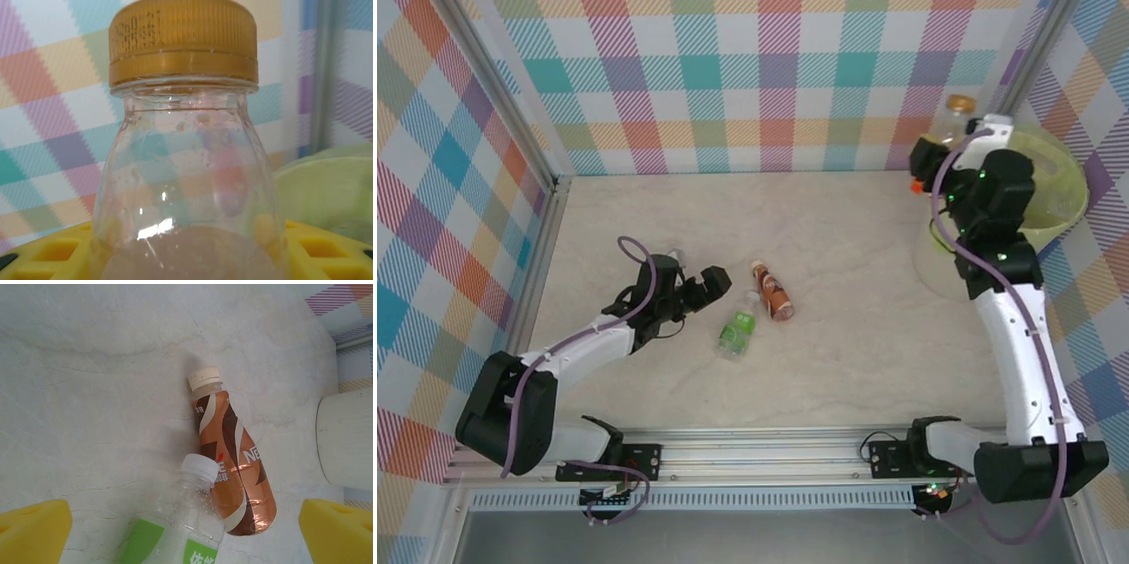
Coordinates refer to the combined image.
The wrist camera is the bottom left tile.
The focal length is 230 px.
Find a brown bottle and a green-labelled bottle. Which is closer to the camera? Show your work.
Brown bottle: at (233, 465), depth ≈ 20.7 cm
Green-labelled bottle: at (175, 535), depth ≈ 15.1 cm
Compare the depths: 15.1 < 20.7
Closer: green-labelled bottle
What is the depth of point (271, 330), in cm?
39.7
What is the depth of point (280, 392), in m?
0.396
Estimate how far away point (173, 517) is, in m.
0.159
